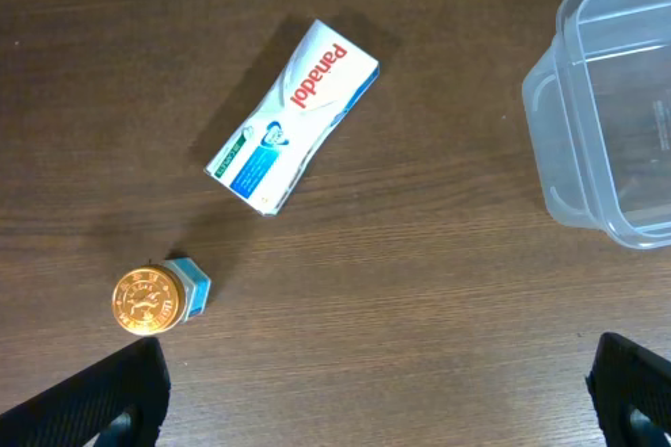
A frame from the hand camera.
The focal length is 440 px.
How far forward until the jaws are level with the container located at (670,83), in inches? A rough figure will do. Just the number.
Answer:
10
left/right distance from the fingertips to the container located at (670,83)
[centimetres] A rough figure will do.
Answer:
right: 21
